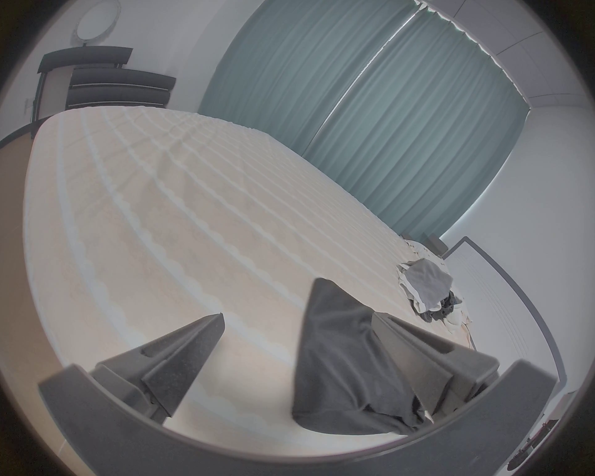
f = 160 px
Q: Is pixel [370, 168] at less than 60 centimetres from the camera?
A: No
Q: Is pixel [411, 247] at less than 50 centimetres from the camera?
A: No
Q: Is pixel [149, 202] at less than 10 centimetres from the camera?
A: No
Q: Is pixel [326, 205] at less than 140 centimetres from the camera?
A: Yes
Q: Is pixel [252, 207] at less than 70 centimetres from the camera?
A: Yes
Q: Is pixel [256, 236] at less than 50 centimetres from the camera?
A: Yes
